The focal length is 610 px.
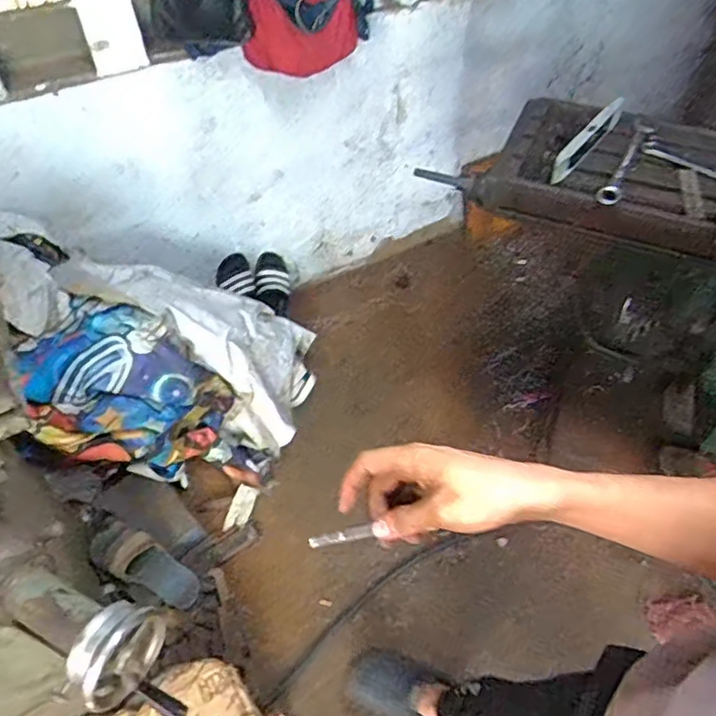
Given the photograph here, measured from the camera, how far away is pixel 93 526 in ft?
5.000

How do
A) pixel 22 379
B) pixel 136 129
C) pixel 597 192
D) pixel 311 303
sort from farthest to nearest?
1. pixel 311 303
2. pixel 136 129
3. pixel 22 379
4. pixel 597 192

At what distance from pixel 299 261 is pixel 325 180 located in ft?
0.926

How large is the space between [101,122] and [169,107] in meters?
0.162

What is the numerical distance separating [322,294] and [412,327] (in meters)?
0.363

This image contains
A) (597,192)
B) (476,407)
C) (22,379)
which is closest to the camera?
(597,192)

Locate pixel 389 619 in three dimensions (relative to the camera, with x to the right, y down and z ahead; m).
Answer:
(0.075, 0.625, 1.468)

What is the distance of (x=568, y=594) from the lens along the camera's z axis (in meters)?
1.433

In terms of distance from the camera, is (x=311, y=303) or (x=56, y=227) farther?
(x=311, y=303)

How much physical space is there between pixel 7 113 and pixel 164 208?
43.0cm

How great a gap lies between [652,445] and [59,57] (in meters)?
1.699

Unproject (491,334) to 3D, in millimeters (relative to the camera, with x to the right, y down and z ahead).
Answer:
(461, -82, 2115)

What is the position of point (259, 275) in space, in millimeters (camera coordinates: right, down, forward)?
(-315, -262, 1957)

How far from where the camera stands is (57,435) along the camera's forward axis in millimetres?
1297

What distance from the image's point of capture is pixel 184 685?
1200 millimetres

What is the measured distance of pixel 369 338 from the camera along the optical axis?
194.5 cm

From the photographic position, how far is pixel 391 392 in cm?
188.9

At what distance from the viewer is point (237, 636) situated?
1409mm

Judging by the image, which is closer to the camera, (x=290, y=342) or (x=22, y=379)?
(x=22, y=379)

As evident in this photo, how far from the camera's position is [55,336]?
1.379m

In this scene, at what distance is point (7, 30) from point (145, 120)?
32.6 centimetres

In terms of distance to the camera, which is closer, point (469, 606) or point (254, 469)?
point (469, 606)

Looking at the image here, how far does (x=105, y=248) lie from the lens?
64.17 inches
